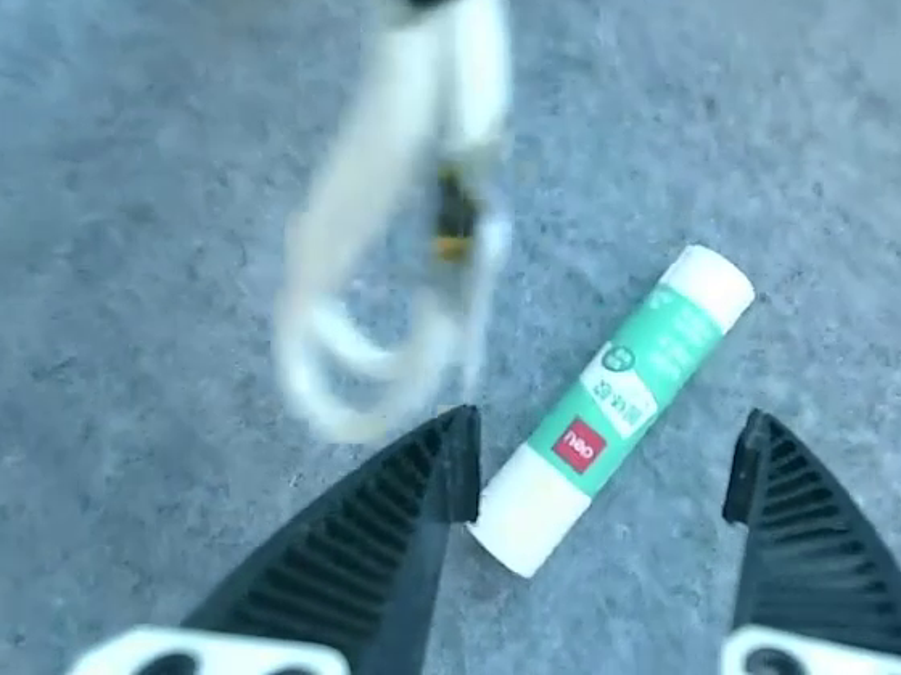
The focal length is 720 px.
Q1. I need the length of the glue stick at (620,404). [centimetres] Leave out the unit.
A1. 8.3

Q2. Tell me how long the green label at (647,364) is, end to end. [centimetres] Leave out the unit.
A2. 4.7

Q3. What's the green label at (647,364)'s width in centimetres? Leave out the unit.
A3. 1.9

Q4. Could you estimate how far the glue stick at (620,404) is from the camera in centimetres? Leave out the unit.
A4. 15.7

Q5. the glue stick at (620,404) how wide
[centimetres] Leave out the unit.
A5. 1.9

